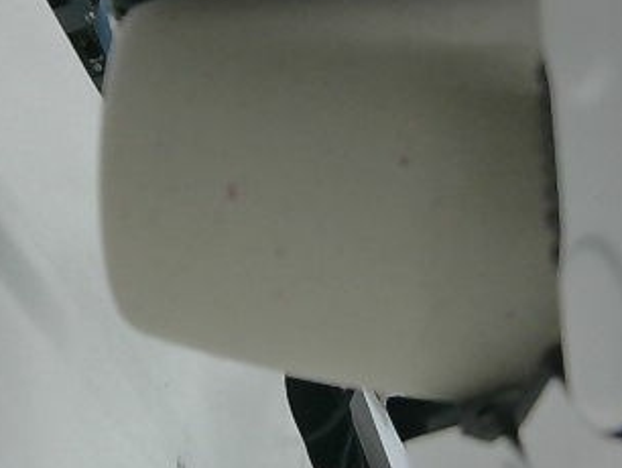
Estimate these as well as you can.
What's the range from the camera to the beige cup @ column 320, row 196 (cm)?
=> 10.6 cm
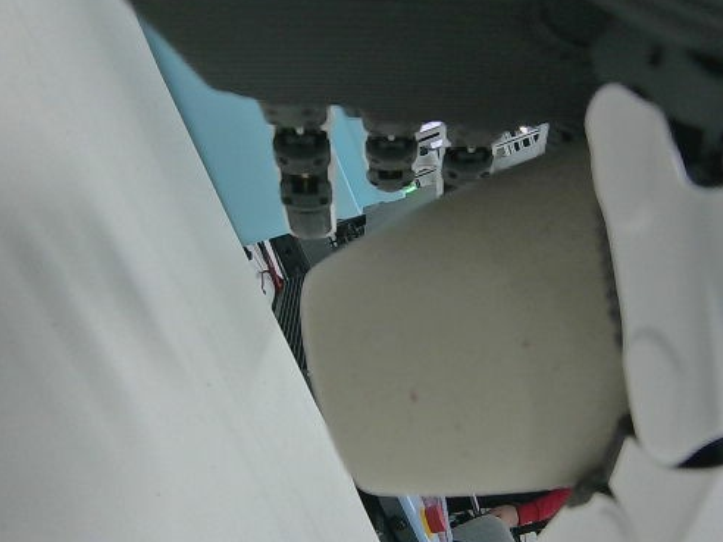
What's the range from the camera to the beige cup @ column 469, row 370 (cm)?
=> 10.2 cm
